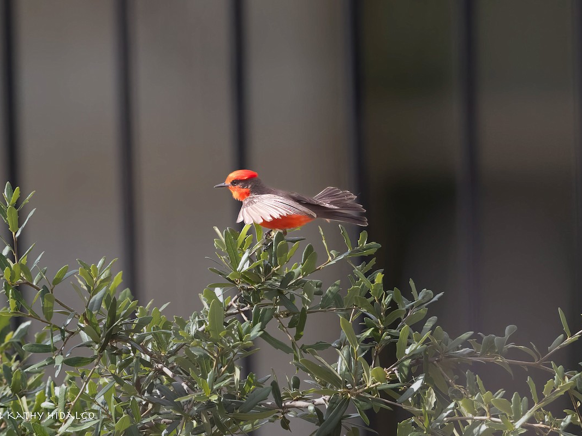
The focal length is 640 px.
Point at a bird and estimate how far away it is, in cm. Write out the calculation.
Location: (289, 204)
Edge pixels: (214, 186), (365, 218)
Size in the image = √((365 − 214)² + (218 − 186)²) = 154 px
Actual size ≈ 13.5 cm
Depth = focal length × actual size ÷ size in the image = 640 × 13.5 ÷ 154 = 56.1 cm
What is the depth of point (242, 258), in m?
0.52
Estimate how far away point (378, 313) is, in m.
0.55
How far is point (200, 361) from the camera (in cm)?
51.8
